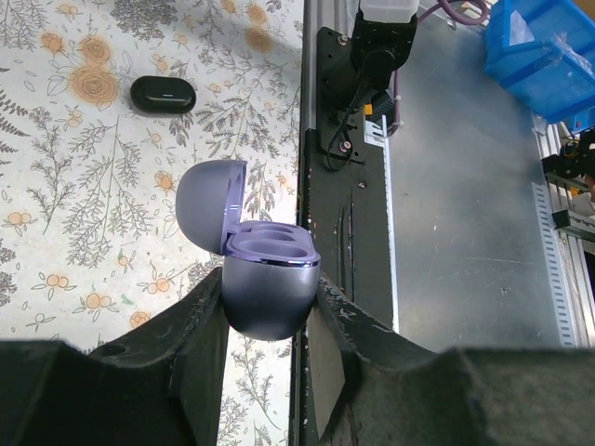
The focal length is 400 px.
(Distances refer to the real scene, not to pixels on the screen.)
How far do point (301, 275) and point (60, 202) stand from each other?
0.316 m

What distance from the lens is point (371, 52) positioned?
1.417 ft

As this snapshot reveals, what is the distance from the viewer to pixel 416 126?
0.616 meters

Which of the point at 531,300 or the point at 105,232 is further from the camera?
the point at 531,300

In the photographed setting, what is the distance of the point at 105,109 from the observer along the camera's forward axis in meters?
0.385

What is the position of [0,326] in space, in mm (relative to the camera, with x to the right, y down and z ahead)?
(-231, 81, 294)

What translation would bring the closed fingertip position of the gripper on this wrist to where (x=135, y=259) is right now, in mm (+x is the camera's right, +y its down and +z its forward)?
(-139, 14, 211)

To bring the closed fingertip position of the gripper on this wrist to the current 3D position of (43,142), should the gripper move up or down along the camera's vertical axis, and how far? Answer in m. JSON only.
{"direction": "up", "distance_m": 0.093}

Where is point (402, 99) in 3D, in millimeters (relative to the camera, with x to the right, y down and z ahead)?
(158, -187, 618)

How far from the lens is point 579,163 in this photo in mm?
715

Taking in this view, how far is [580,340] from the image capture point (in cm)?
67.2

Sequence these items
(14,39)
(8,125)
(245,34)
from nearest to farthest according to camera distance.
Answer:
(8,125)
(14,39)
(245,34)

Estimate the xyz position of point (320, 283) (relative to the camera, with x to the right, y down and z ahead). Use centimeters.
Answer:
(0.7, 1.9, 12.3)

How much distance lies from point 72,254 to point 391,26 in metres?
0.376

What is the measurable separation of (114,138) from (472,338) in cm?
50.6

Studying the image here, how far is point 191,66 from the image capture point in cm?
45.0

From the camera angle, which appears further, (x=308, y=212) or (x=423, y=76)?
(x=423, y=76)

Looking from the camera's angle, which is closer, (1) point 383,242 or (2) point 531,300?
(1) point 383,242

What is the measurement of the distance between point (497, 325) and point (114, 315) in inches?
20.08

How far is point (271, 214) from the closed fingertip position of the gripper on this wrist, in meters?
0.301

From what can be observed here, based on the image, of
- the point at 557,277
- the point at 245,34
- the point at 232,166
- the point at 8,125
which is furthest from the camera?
the point at 557,277

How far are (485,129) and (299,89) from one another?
37.1 cm

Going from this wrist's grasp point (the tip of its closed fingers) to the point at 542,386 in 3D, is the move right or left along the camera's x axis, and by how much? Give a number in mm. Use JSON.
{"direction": "right", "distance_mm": 32}

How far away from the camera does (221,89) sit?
18.15 inches

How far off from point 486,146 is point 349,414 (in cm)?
71.6

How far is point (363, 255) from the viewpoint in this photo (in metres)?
0.491

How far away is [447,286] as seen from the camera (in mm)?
552
